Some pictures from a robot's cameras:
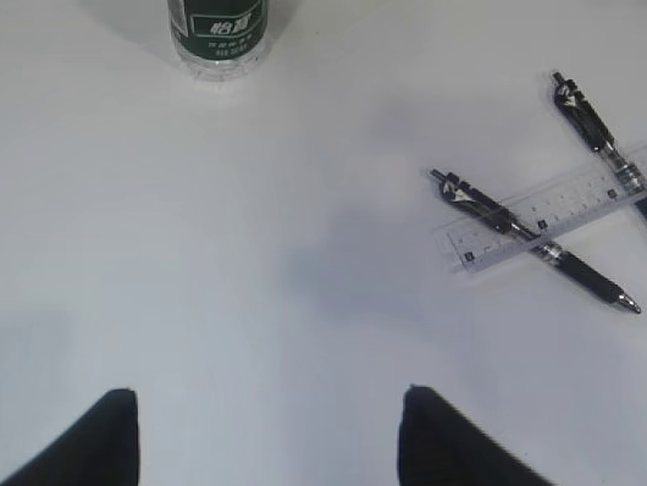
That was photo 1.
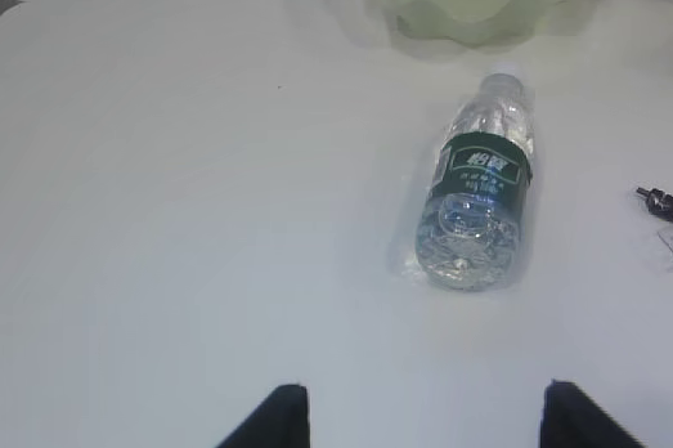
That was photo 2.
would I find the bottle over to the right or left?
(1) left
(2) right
(2)
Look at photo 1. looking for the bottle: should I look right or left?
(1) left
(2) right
(1)
